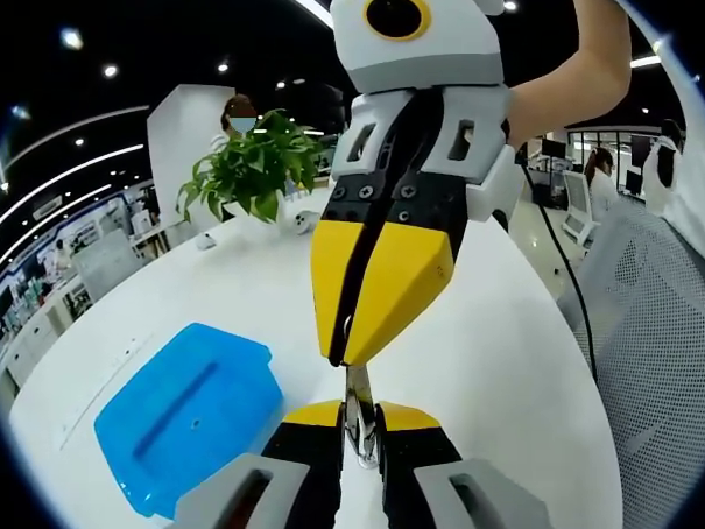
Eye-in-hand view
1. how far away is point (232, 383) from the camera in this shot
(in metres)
I'd estimate 0.20m.
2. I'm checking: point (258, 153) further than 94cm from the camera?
no
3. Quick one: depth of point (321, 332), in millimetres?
Around 78mm.
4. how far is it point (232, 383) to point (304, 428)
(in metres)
Roughly 0.17m in a straight line.
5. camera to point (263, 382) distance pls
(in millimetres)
Roughly 167mm.
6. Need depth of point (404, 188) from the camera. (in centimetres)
Estimated at 8cm.
